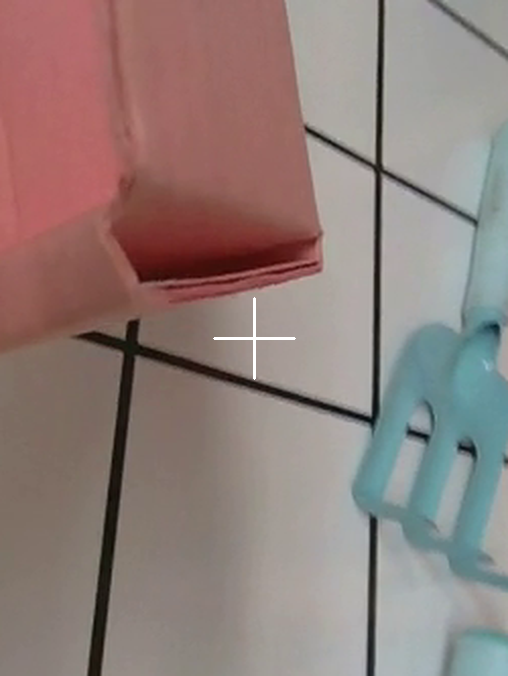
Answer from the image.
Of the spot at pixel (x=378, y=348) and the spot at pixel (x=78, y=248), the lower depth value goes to the spot at pixel (x=78, y=248).
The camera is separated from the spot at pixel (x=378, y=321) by 29.5 cm.
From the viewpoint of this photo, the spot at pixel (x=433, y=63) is 35.8 cm away.
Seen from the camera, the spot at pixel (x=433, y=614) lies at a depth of 27.9 cm.
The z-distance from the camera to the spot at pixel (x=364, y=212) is 30.4 cm.
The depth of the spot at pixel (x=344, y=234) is 29.4 cm.
